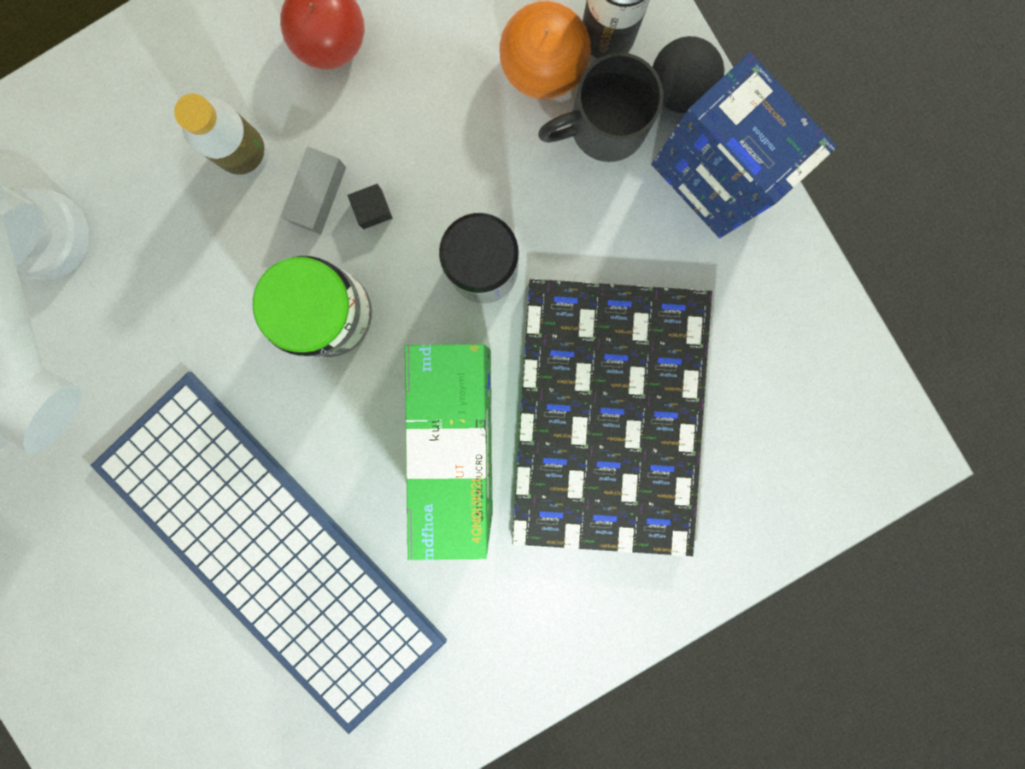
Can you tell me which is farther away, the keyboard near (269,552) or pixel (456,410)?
The keyboard near (269,552).
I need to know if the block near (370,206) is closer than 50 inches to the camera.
Yes.
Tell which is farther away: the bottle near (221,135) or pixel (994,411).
Pixel (994,411).
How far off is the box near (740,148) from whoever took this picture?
Roughly 24.8 inches.
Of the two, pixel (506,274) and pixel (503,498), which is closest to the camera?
Pixel (506,274).
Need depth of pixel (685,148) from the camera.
Roughly 27.4 inches.
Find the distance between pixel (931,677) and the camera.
Roughly 58.0 inches.
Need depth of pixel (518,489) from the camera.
Roughly 30.8 inches.
